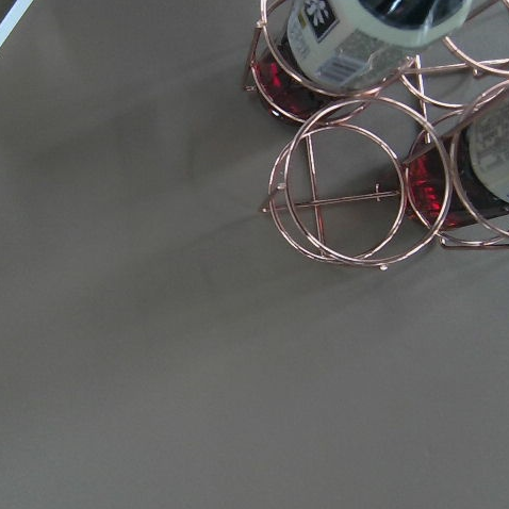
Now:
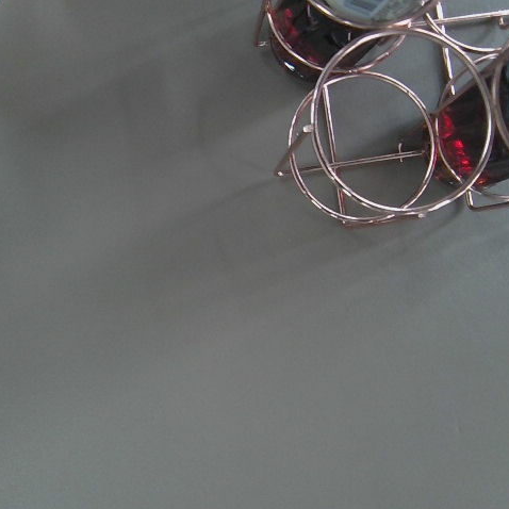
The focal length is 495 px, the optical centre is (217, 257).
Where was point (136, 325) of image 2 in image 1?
[126, 348]
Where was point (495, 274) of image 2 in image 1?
[465, 308]
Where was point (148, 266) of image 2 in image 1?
[138, 294]
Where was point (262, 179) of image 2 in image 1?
[248, 214]
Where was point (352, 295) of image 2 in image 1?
[330, 325]
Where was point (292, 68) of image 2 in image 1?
[276, 114]
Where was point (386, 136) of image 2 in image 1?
[365, 175]
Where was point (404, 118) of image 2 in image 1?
[381, 160]
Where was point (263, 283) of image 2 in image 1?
[246, 312]
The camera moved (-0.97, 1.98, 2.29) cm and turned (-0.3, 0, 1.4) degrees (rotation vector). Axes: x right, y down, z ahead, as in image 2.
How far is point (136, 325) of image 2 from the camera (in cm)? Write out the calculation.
Same point in image 1: (126, 348)
Lens distortion: small
Without the rotation = (126, 348) rotated by (0.3, 0, -1.4) degrees = (128, 348)
Disparity in y = 348 - 325 = 23 px
Pixels from centre = 348 - 257 = 91 px
Depth = (focal length * move down - pixels from centre * move ahead) / disparity = (495 * 1.98 - 91 * 2.29) / 23 = (980.1 - 208.39) / 23 = 771.71 / 23 = 33.6 cm
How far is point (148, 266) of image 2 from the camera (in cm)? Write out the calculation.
Same point in image 1: (138, 294)
Lens distortion: small
Without the rotation = (138, 294) rotated by (0.3, 0, -1.4) degrees = (139, 293)
Disparity in y = 293 - 266 = 27 px
Pixels from centre = 293 - 257 = 36 px
Depth = (focal length * move down - pixels from centre * move ahead) / disparity = (495 * 1.98 - 36 * 2.29) / 27 = (980.1 - 82.44) / 27 = 897.66 / 27 = 33.2 cm
